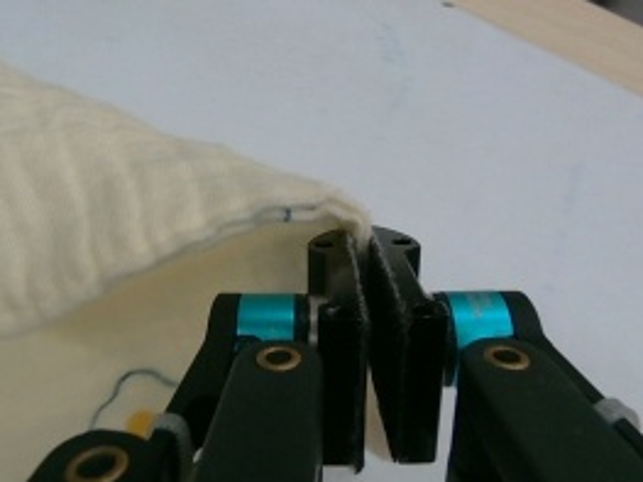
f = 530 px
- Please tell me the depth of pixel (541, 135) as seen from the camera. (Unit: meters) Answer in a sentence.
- From the viewpoint of this photo, pixel (541, 135) is 0.205 m away.
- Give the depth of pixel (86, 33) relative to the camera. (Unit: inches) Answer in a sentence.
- The distance between the lens and pixel (86, 33) is 7.3 in.
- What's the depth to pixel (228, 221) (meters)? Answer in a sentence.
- The distance between the lens and pixel (228, 221) is 0.137 m.
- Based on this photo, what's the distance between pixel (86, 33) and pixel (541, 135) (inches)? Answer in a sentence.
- The actual distance between pixel (86, 33) and pixel (541, 135) is close to 6.7 in.
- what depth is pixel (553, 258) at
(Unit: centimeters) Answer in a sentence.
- The estimated depth of pixel (553, 258) from the camera is 18.1 cm.
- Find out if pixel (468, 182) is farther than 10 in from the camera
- No.
